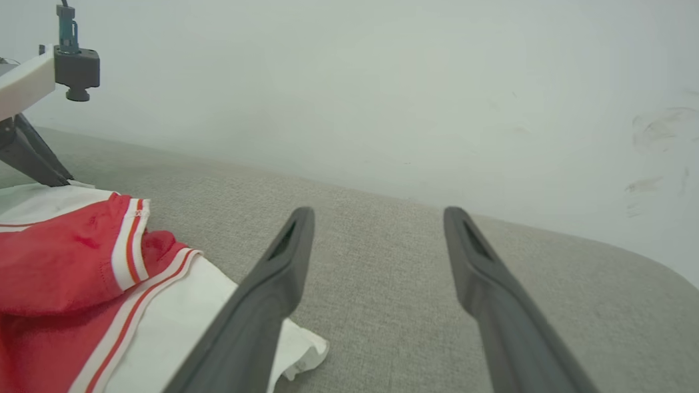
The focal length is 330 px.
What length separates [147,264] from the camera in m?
0.236

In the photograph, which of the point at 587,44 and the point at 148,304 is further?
the point at 587,44

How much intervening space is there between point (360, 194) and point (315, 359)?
0.741 ft

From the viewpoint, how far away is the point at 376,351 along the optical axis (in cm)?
20.1

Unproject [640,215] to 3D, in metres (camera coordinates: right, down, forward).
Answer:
(0.481, 0.031, 0.486)

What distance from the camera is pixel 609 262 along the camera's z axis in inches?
12.80

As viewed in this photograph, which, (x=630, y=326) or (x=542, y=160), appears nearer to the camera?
(x=630, y=326)

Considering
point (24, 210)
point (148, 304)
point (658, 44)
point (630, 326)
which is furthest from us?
point (658, 44)

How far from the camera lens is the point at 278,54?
52.5 cm

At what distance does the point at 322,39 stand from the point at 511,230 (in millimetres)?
385

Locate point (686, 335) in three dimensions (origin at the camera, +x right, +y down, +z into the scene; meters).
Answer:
(0.285, 0.118, 0.238)

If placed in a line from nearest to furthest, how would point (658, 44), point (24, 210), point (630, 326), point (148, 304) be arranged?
point (148, 304) → point (630, 326) → point (24, 210) → point (658, 44)

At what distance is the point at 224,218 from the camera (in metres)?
0.307

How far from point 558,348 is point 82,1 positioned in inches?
31.77

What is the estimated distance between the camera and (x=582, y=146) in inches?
18.29

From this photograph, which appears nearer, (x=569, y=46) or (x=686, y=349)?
(x=686, y=349)

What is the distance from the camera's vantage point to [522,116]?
469 millimetres

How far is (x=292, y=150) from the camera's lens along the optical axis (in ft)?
1.958

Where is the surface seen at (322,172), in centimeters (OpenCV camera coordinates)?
(-4.8, -4.4, 60.0)

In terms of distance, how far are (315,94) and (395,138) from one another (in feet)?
0.491

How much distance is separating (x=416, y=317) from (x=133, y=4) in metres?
0.659

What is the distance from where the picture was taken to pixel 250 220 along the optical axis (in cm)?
30.9

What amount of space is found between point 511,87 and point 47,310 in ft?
1.768
